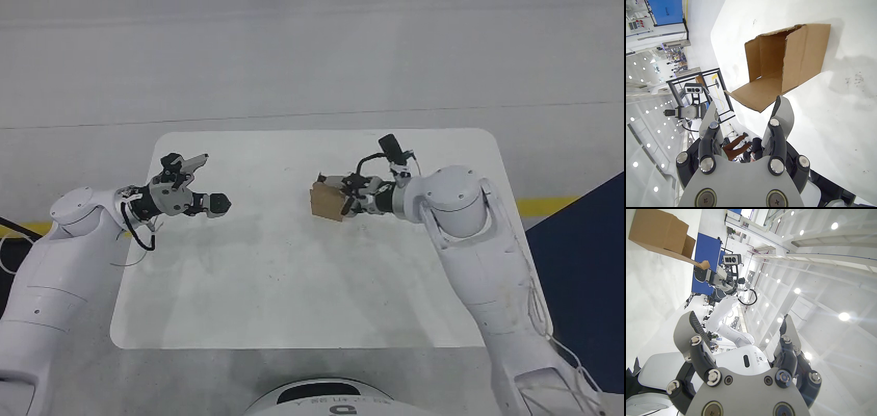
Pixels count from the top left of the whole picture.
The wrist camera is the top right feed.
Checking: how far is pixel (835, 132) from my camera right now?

~18.9 cm

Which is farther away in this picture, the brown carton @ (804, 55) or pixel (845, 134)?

Pixel (845, 134)

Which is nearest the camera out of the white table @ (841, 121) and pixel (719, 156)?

Pixel (719, 156)

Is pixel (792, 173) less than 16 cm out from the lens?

Yes

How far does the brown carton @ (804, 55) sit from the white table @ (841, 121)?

~15.7 cm

